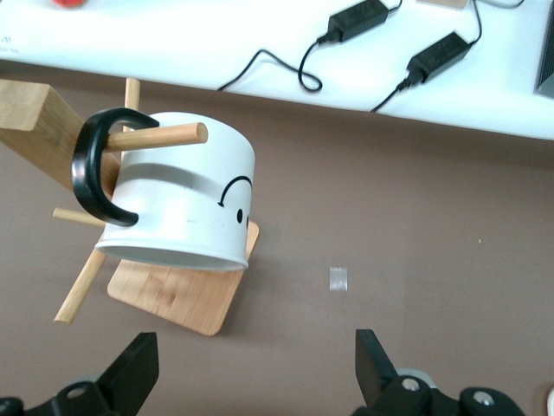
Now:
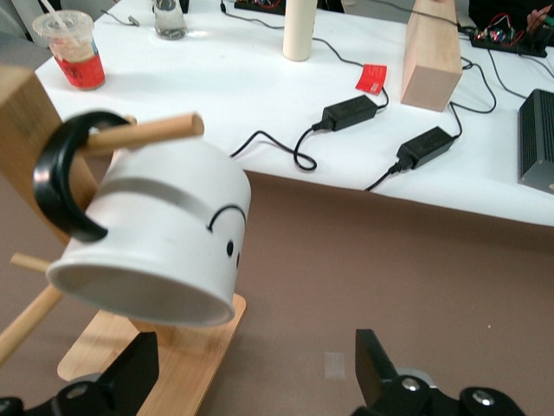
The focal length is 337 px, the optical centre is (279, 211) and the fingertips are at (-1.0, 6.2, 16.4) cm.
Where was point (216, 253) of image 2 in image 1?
[228, 224]
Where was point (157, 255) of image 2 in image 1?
[180, 234]
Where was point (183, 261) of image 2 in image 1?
[201, 237]
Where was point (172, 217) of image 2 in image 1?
[189, 199]
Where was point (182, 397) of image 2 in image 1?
[211, 308]
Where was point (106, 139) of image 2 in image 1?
[124, 142]
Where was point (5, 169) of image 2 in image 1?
[44, 167]
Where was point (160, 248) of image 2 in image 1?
[182, 228]
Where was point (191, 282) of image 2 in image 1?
[210, 253]
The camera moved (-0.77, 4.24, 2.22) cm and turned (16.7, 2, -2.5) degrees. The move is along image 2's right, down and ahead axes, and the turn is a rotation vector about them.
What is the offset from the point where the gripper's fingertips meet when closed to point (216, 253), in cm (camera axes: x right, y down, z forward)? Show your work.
Same point in image 1: (228, 224)
Lens distortion: small
With the camera's turn undone = (228, 224) rotated by (-16.7, -2, 2.5) degrees = (210, 324)
Parallax in y = 324 − 253 = 71 px
Pixels from centre = 324 − 211 = 113 px
Depth = (focal length × move down − pixels from centre × move ahead) ÷ parallax = (337 × 4.24 − 113 × 2.22) ÷ 71 = (1428.88 − 250.86) ÷ 71 = 1178.02 ÷ 71 = 16.6 cm
Right of the camera = (x − centre x) × depth ÷ focal length = (216 − 279) × 16.6 ÷ 337 = -3.1 cm
Down from the camera = (y − centre y) × depth ÷ focal length = (253 − 211) × 16.6 ÷ 337 = 2.1 cm
Offset = (right, down, depth) − fingertips = (-3.1, 2.1, 16.6) − (-1.0, 6.2, 16.4) = (-2.1, -4.1, 0.2) cm
Between the fingers? no
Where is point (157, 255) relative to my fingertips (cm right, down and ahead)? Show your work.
Same point in image 1: (180, 234)
Lens distortion: small
With the camera's turn undone = (180, 234) rotated by (-16.7, -2, 2.5) degrees = (157, 333)
Parallax in y = 333 − 255 = 78 px
Pixels from centre = 333 − 211 = 122 px
Depth = (focal length × move down − pixels from centre × move ahead) ÷ parallax = (337 × 4.24 − 122 × 2.22) ÷ 78 = (1428.88 − 270.84) ÷ 78 = 1158.04 ÷ 78 = 14.8 cm
Right of the camera = (x − centre x) × depth ÷ focal length = (157 − 279) × 14.8 ÷ 337 = -5.4 cm
Down from the camera = (y − centre y) × depth ÷ focal length = (255 − 211) × 14.8 ÷ 337 = 1.9 cm
Offset = (right, down, depth) − fingertips = (-5.4, 1.9, 14.8) − (-1.0, 6.2, 16.4) = (-4.4, -4.3, -1.6) cm
Between the fingers? no
